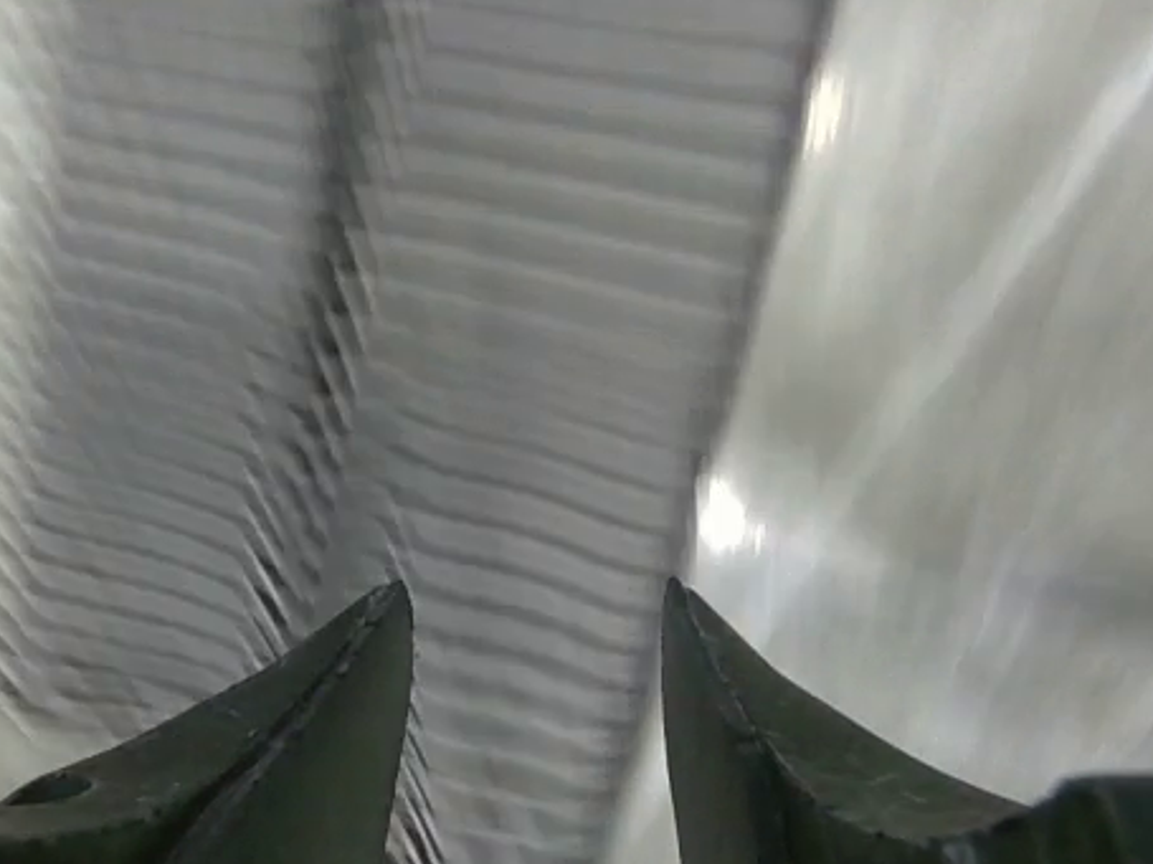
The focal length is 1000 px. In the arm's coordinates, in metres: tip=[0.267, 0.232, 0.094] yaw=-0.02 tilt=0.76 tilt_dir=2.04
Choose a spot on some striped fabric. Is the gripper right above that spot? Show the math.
Striped fabric: at (409, 203)
Where the gripper would land: (708, 491)
Gap right in the picture ≈ -0.077 m
Gap up in the picture ≈ 0.064 m
Picture right, in the arm's axes = (cos(yaw), sin(yaw)) = (cos(-0.02), sin(-0.02)) = (1.000, -0.020)
Picture up, in the arm's axes = (-sin(yaw), cos(yaw)) = (0.020, 1.000)
Move = gap right × picture right + gap up × picture up = -0.077 × (1.000, -0.020) + 0.064 × (0.020, 1.000) = (-0.076, 0.066) m
New position = tip + move = (0.267, 0.232) + (-0.076, 0.066) = (0.191, 0.298) m
Length of the move = √((-0.076)² + 0.066²) = 0.101 m
Lined up (within 0.02 m)? 0.101 ≥ 0.02, so no
